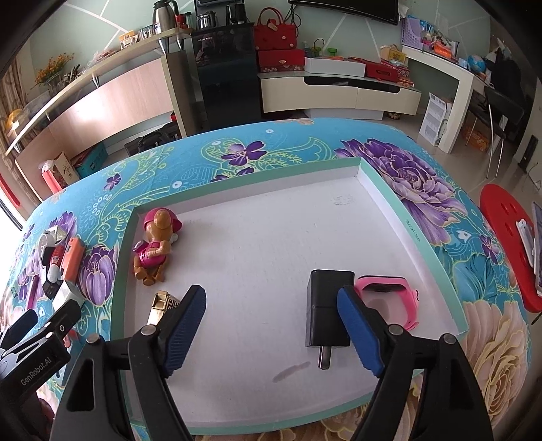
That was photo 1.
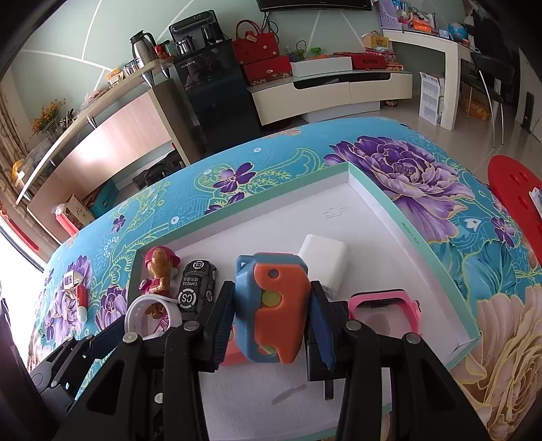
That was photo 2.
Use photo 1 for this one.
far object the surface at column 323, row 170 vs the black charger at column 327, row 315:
The surface at column 323, row 170
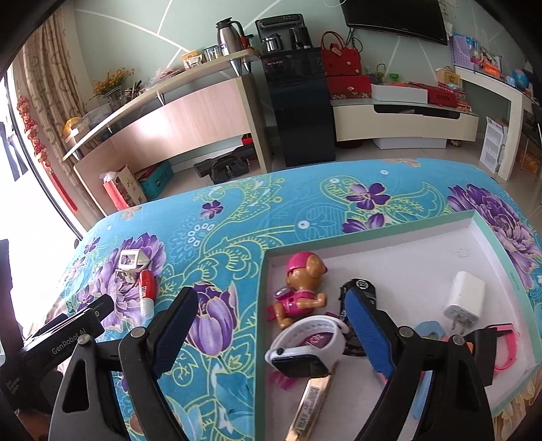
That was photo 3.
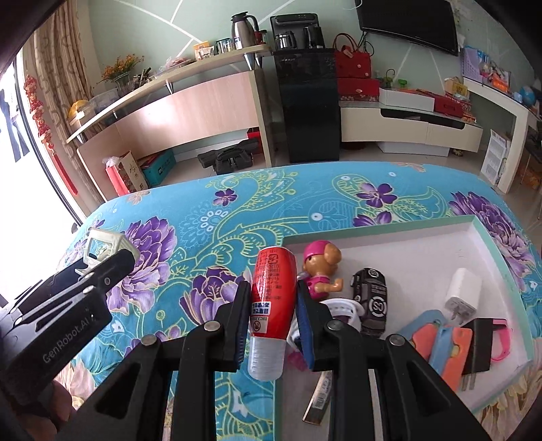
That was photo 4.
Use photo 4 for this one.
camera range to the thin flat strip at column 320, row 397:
11.7 cm
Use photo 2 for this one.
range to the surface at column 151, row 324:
18.7 cm
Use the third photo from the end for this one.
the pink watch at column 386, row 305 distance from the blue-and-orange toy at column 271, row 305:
10.3 cm
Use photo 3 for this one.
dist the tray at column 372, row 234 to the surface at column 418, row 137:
142.2 cm
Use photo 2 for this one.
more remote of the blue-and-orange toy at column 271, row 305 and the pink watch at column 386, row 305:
The pink watch
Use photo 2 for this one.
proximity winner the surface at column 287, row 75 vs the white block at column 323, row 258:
The white block at column 323, row 258
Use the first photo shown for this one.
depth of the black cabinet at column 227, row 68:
82.6 cm
